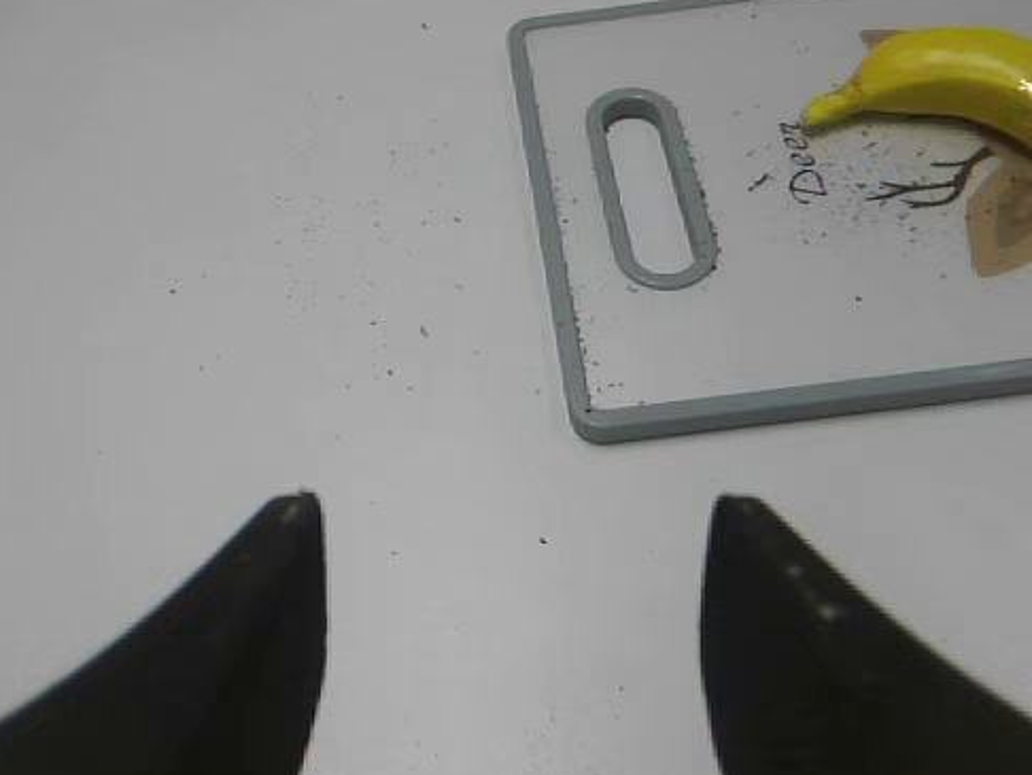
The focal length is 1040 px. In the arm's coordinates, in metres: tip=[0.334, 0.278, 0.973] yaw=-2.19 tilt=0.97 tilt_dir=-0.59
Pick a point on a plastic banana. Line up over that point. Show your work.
Plastic banana: pixel (1009, 83)
Where the gripper would land: below the image
Offset right in the image ≈ 0.192 m
Offset up in the image ≈ 0.265 m
Image right, in the arm's axes = (cos(yaw), sin(yaw)) = (cos(-2.19), sin(-2.19)) = (-0.580, -0.814)
Image up, in the arm's axes = (-sin(yaw), cos(yaw)) = (0.814, -0.580)
Move = offset right × image right + offset up × image up = 0.192 × (-0.580, -0.814) + 0.265 × (0.814, -0.580) = (0.104, -0.310) m
Goal = tip + move = (0.334, 0.278) + (0.104, -0.310) = (0.438, -0.032) m
Length of the move = √(0.104² + (-0.310)²) = 0.327 m
Already lined up (within 0.02 m)? 0.327 ≥ 0.02, so no
